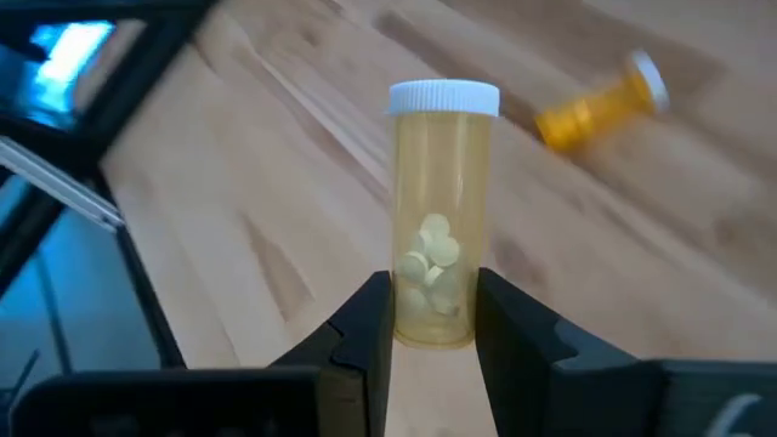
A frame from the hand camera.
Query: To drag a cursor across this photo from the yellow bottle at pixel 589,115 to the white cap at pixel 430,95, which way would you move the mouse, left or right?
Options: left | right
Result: left
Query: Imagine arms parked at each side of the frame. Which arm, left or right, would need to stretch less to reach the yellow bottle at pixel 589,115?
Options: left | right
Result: right
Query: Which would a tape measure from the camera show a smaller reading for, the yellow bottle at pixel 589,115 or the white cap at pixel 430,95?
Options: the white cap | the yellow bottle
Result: the white cap
